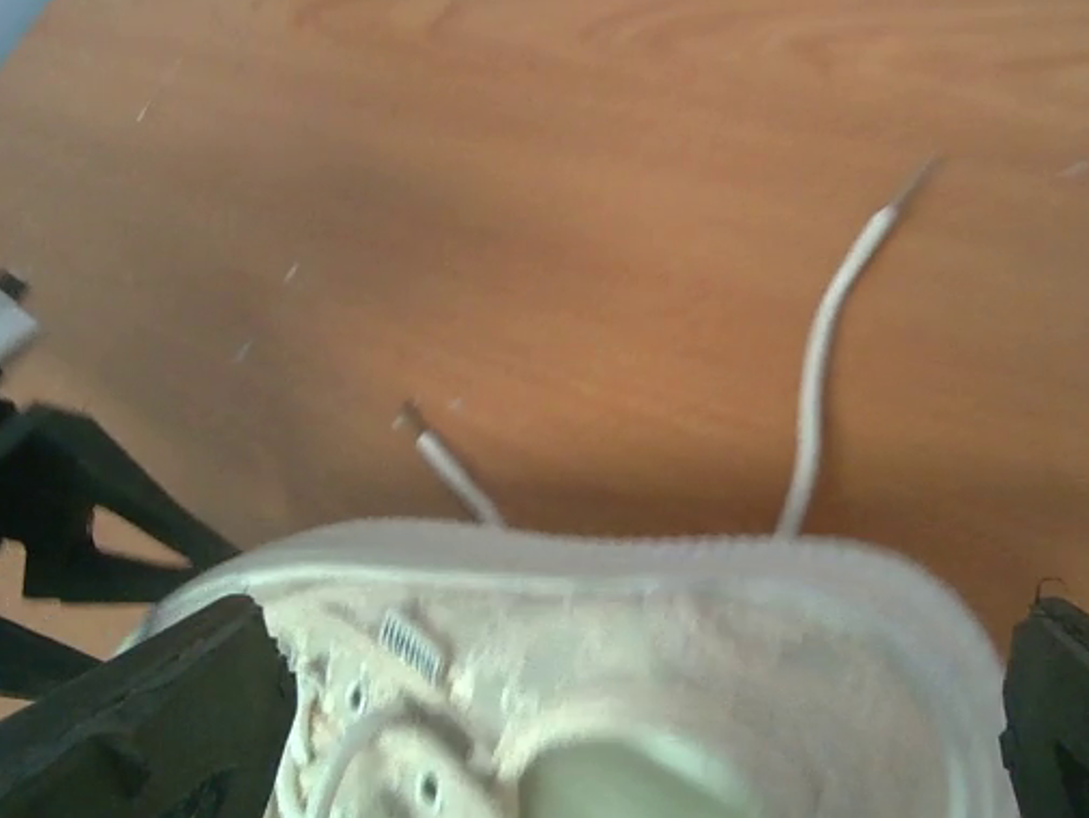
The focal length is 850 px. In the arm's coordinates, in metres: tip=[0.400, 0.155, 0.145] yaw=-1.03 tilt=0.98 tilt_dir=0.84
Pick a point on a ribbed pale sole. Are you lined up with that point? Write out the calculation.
Ribbed pale sole: at (857, 585)
Where the gripper would land if lowered vertically: (828, 699)
Error right in the image ≈ 0.006 m
Error up in the image ≈ 0.024 m
Image right, in the arm's axes = (cos(yaw), sin(yaw)) = (cos(-1.03), sin(-1.03)) = (0.515, -0.857)
Image up, in the arm's axes = (-sin(yaw), cos(yaw)) = (0.857, 0.515)
Move = error right × image right + error up × image up = 0.006 × (0.515, -0.857) + 0.024 × (0.857, 0.515) = (0.024, 0.007) m
Target = tip + move = (0.400, 0.155) + (0.024, 0.007) = (0.424, 0.162) m
Length of the move = √(0.024² + 0.007²) = 0.025 m
Lined up (within 0.02 m)? 0.025 ≥ 0.02, so no
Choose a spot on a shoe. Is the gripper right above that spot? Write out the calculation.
Shoe: at (445, 683)
Where the gripper would land if lowered vertically: (828, 699)
Error right in the image ≈ -0.083 m
Error up in the image ≈ 0.004 m
Image right, in the arm's axes = (cos(yaw), sin(yaw)) = (cos(-1.03), sin(-1.03)) = (0.515, -0.857)
Image up, in the arm's axes = (-sin(yaw), cos(yaw)) = (0.857, 0.515)
Move = error right × image right + error up × image up = -0.083 × (0.515, -0.857) + 0.004 × (0.857, 0.515) = (-0.039, 0.073) m
Target = tip + move = (0.400, 0.155) + (-0.039, 0.073) = (0.361, 0.228) m
Length of the move = √((-0.039)² + 0.073²) = 0.083 m
Lined up (within 0.02 m)? 0.083 ≥ 0.02, so no
